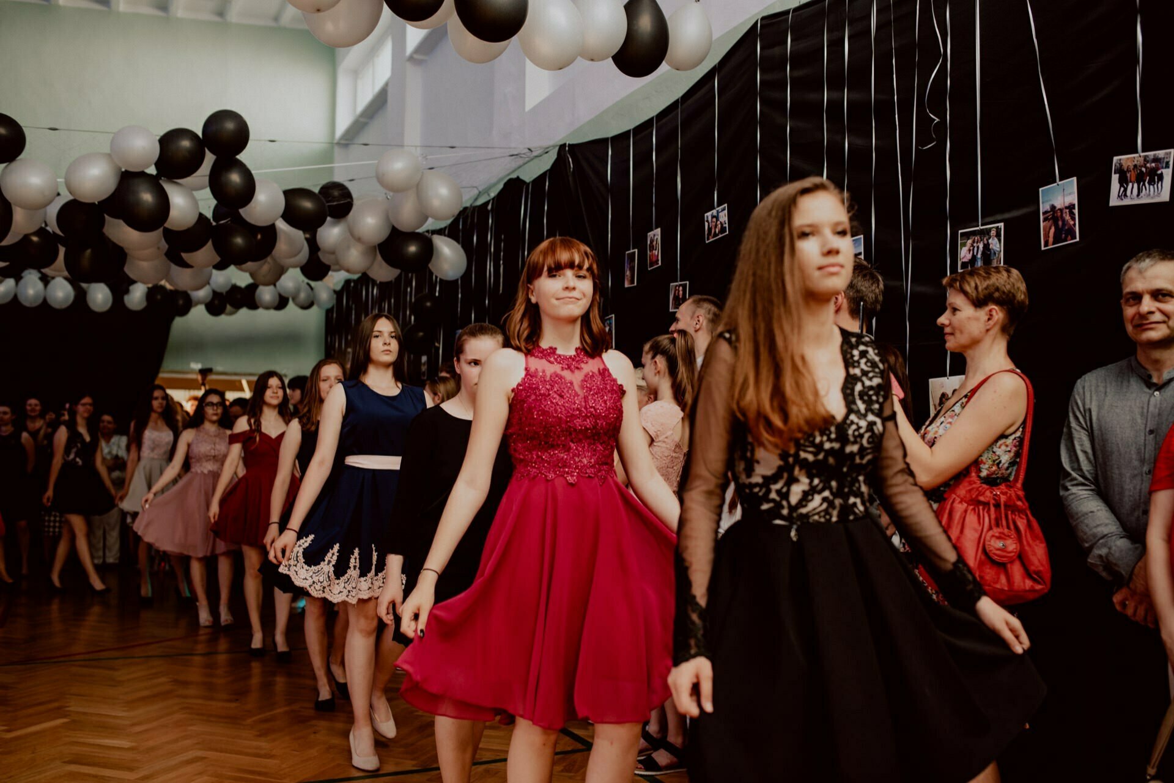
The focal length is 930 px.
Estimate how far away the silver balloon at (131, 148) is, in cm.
601.2
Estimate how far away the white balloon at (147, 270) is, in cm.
702.3
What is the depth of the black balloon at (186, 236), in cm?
647.3
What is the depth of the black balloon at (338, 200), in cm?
740.6
